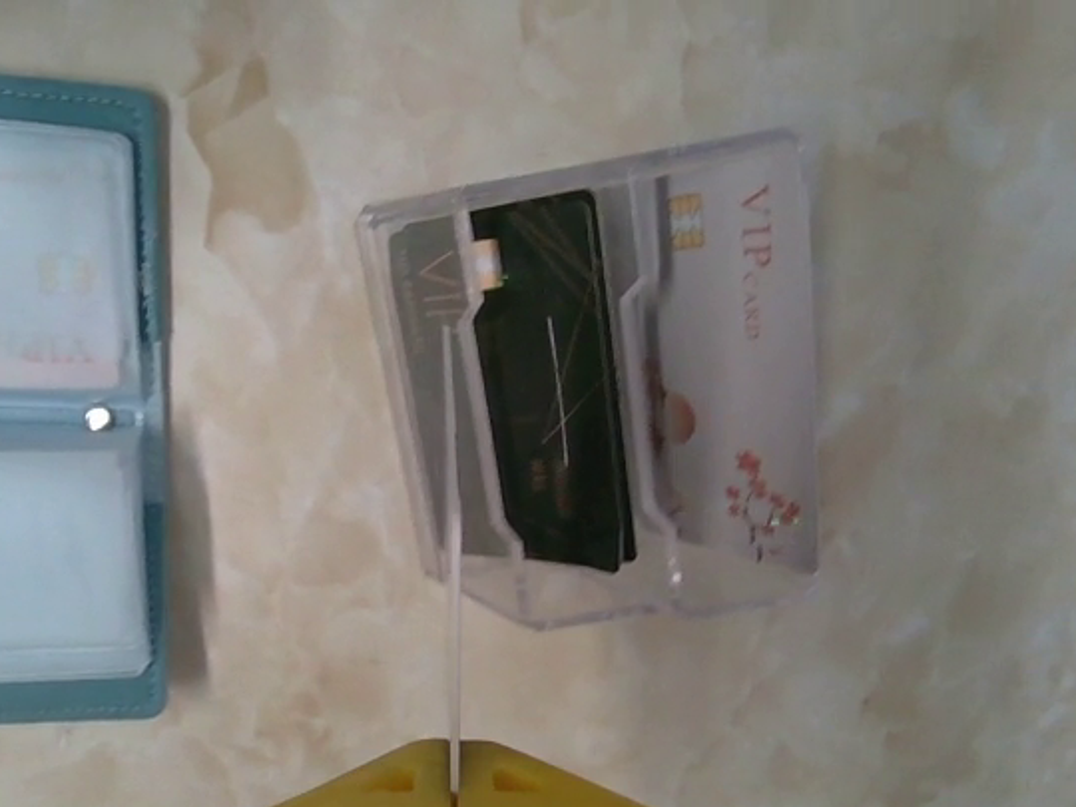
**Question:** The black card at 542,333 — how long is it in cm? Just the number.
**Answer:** 8.6

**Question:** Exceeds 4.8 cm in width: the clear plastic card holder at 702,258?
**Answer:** yes

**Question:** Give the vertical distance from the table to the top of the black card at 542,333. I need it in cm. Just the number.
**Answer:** 4.8

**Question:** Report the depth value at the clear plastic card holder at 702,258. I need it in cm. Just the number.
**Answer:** 16.9

